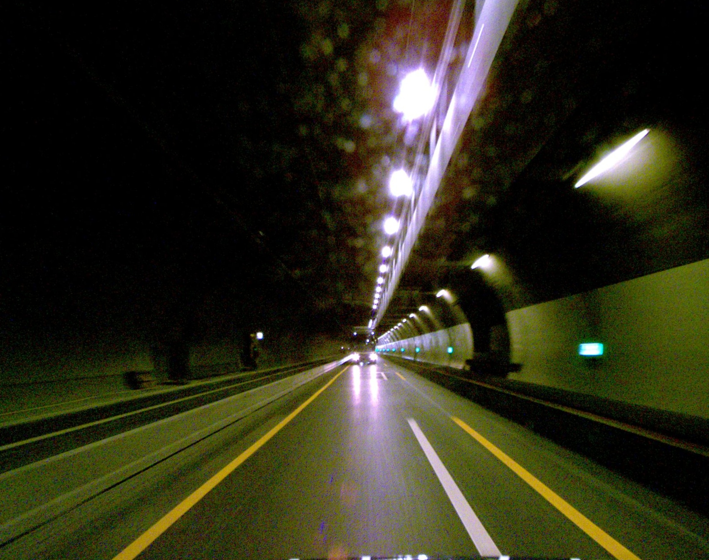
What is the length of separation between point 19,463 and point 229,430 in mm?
3409

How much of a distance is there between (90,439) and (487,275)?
49.5 ft

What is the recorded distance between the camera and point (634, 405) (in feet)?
29.8

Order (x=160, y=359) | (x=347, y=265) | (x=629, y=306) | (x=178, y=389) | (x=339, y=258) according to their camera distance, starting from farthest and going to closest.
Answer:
(x=347, y=265)
(x=339, y=258)
(x=160, y=359)
(x=178, y=389)
(x=629, y=306)

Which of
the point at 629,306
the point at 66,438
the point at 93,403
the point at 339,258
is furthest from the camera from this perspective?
the point at 339,258

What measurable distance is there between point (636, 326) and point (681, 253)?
2.39 metres

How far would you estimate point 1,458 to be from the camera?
22.0 ft

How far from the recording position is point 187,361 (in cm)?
2291

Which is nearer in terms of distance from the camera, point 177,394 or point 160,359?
point 177,394

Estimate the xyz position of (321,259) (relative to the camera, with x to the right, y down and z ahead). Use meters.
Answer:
(-2.27, -1.35, 29.75)

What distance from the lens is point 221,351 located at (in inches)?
1131

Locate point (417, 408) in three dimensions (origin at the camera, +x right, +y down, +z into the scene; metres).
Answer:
(1.71, 3.47, 10.63)

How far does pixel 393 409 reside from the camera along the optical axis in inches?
413

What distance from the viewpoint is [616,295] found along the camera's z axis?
10.2 metres

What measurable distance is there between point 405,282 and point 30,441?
17.1 m

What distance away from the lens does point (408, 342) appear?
204ft

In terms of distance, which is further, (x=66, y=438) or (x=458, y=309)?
(x=458, y=309)

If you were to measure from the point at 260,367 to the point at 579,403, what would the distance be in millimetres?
31395

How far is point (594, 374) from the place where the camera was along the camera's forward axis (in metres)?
11.1

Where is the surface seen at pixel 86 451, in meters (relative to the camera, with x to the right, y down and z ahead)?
(-4.76, 3.03, 7.00)

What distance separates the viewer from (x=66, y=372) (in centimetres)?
1395

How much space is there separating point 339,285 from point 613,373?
32792mm
